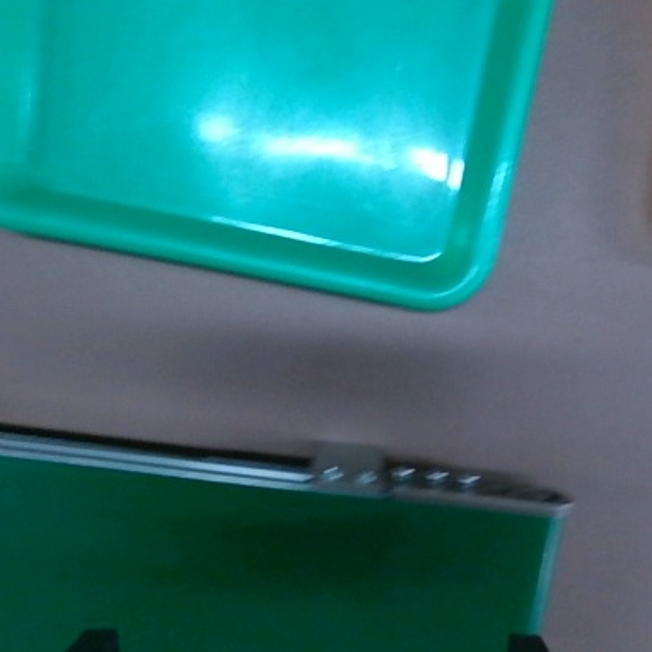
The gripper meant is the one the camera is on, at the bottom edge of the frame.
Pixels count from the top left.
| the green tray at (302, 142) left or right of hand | Left. |
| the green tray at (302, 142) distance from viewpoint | 31.5 centimeters. |
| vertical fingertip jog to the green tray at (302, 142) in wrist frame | Up by 16.9 centimeters. |
